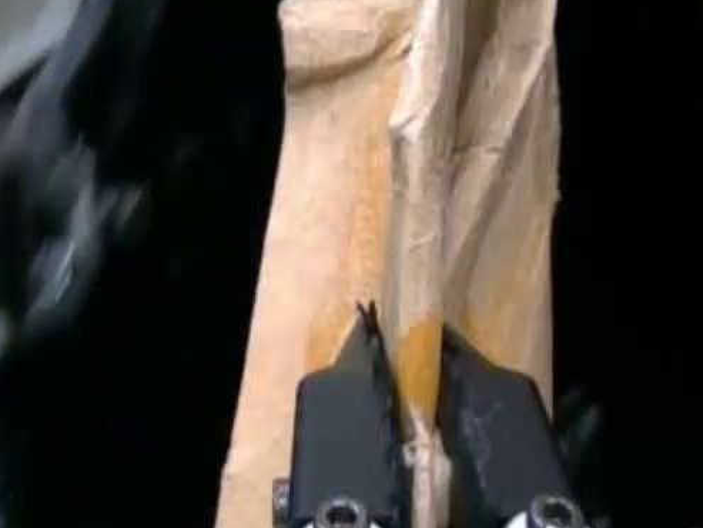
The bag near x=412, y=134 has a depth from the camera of 12.9cm.
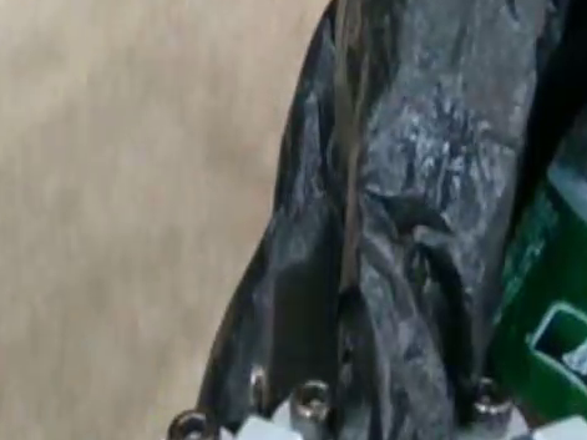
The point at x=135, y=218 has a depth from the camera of 38.4cm.
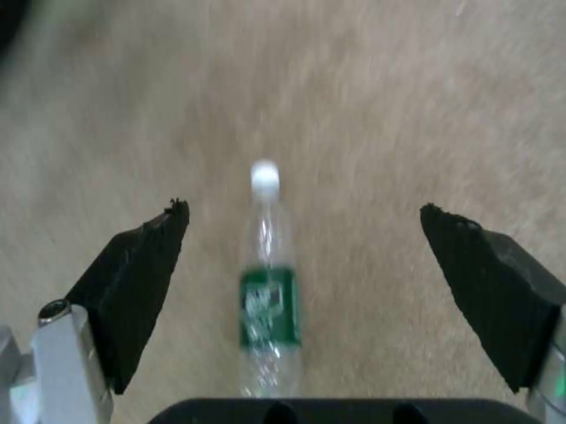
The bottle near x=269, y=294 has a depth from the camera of 24.9cm.
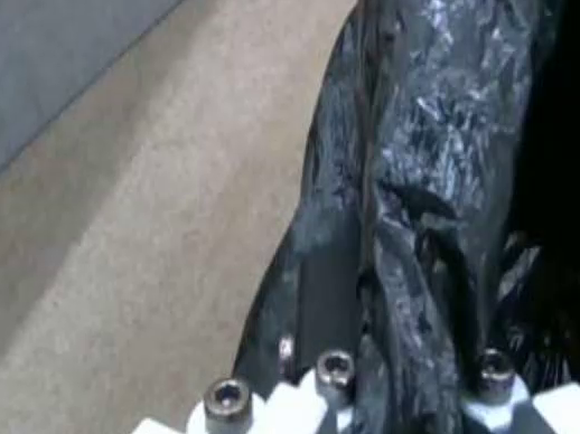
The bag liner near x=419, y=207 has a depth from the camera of 10.1cm.
